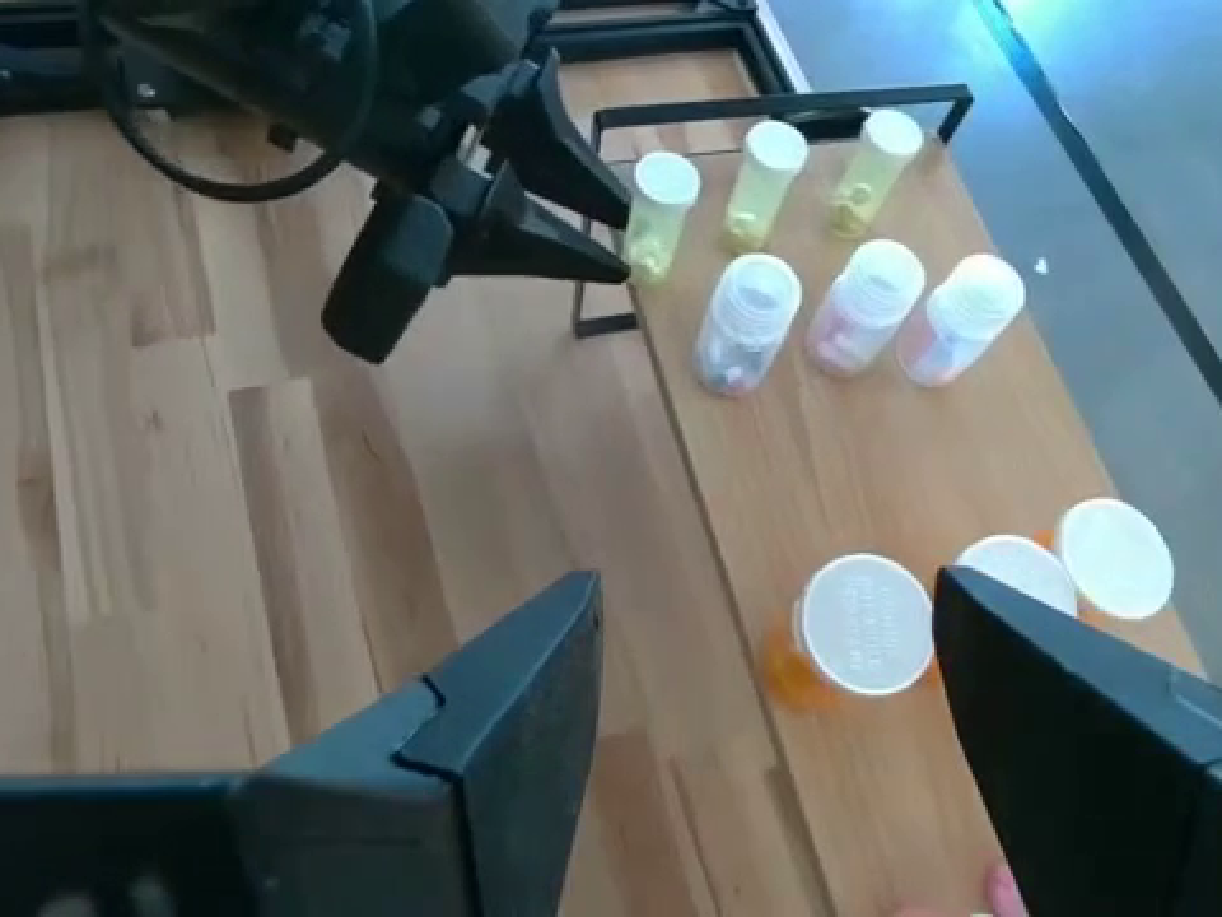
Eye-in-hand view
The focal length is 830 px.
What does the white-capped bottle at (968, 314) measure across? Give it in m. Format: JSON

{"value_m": 0.033}

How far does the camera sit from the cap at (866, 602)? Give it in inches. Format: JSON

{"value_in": 10.5}

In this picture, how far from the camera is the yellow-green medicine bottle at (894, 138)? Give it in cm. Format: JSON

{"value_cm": 36.5}

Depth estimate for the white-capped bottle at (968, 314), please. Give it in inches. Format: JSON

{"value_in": 13.6}

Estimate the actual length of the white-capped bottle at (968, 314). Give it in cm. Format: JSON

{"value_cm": 6.5}

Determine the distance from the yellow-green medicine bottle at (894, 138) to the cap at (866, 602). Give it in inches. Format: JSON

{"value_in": 8.4}

